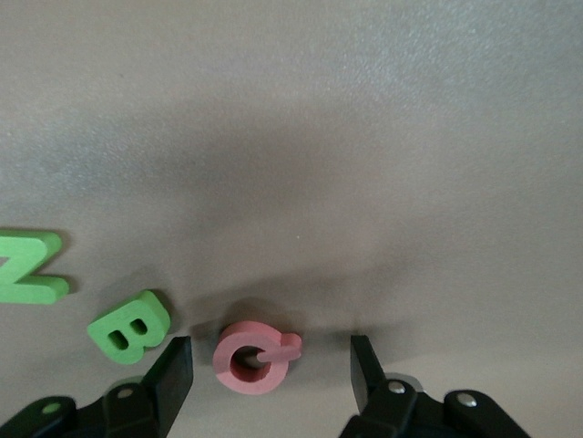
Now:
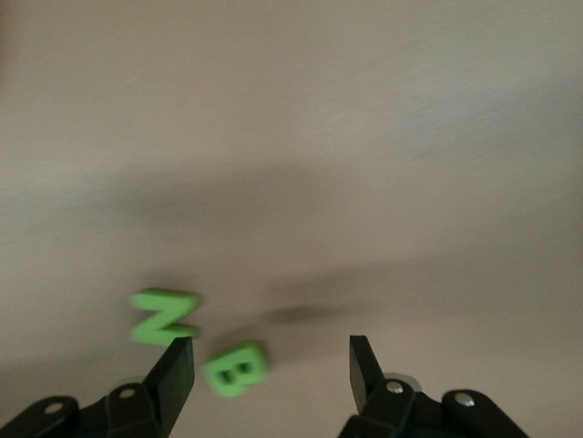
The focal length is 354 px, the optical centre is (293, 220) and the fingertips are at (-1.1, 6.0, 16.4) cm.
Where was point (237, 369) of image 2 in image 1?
[135, 328]
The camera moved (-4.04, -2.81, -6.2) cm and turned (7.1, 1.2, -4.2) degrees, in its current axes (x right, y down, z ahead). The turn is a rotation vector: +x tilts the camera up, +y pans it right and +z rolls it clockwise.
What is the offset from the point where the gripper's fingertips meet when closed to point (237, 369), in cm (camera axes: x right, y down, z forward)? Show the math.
Same point in image 1: (135, 328)
Lens distortion: small
Without the rotation = (135, 328) rotated by (-7.1, -1.2, 4.2) degrees = (109, 366)
Shift in x = 109 - 237 = -128 px
Pixels from centre = 109 - 293 = -184 px
Depth = (focal length * move right - pixels from centre * move ahead) / shift = (354 * (-4.04) - (-184) * (-6.2)) / (-128) = (-1430.16 - 1140.8) / (-128) = -2570.96 / (-128) = 20.1 cm
Right of the camera = (x - centre x) * depth / focal length = (237 - 293) * 20.1 / 354 = -3.2 cm
Down from the camera = (y - centre y) * depth / focal length = (369 - 220) * 20.1 / 354 = 8.5 cm
From the fingertips = (right, down, depth) - fingertips = (-3.2, 8.5, 20.1) - (-1.1, 6.0, 16.4) = (-2.1, 2.5, 3.7) cm
Is that point where the fingertips would close? no
